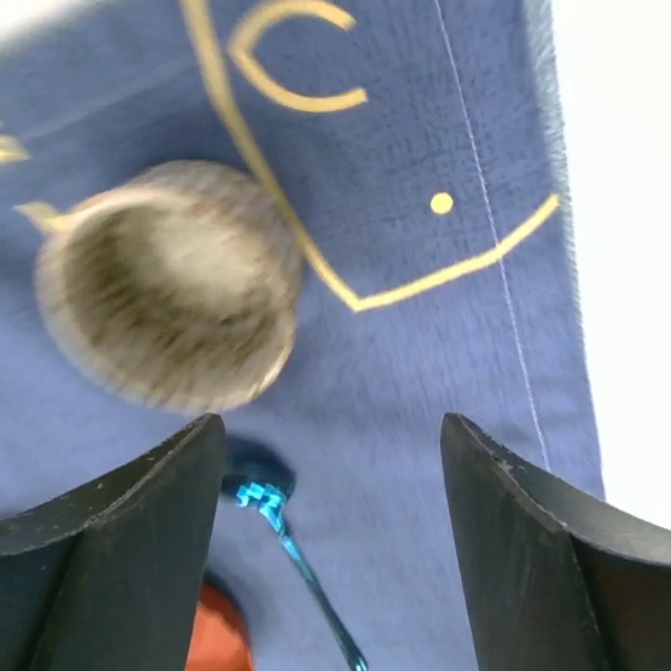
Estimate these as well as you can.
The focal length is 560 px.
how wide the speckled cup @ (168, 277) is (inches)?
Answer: 2.9 inches
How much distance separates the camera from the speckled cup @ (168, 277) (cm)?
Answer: 18.9 centimetres
